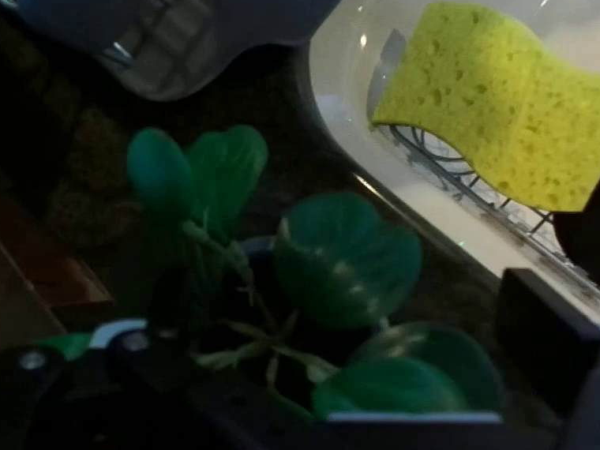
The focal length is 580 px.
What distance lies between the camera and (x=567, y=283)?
0.333 metres

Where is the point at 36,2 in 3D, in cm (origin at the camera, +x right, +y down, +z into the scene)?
(-8.7, -7.4, 18.3)

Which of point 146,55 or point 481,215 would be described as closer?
point 146,55

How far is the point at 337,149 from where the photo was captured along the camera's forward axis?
300 millimetres

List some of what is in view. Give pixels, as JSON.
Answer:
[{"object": "broad-leaved potted plant", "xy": [276, 342]}]

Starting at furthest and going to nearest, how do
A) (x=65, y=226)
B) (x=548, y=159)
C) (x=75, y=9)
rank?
(x=65, y=226) → (x=548, y=159) → (x=75, y=9)

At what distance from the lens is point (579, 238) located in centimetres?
32.3

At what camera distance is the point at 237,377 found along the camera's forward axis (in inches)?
3.79

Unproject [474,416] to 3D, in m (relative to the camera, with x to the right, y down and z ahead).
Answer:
(0.029, 0.033, 0.103)

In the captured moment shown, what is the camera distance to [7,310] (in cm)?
25.2

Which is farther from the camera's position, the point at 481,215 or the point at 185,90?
the point at 481,215

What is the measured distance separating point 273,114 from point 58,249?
14.7cm

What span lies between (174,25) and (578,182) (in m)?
0.213

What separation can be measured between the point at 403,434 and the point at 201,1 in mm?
246

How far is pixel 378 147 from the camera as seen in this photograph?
32.5 centimetres

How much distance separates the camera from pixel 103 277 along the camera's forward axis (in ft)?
1.080

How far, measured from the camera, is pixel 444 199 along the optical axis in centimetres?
30.1

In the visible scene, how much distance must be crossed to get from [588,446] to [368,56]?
0.294 m
